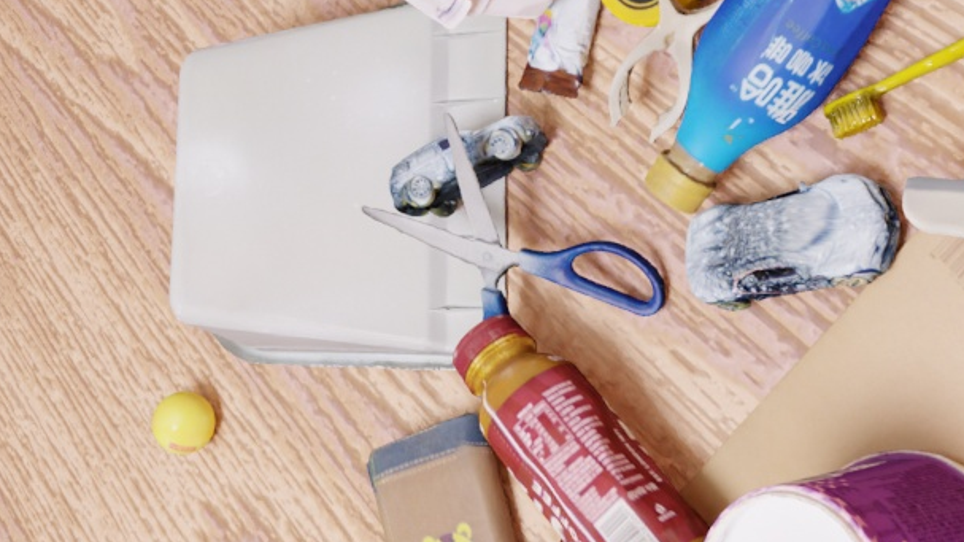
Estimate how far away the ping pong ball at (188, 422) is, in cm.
94.3
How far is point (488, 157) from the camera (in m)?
0.767
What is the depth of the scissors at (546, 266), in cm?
74.9
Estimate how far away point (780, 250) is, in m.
0.644
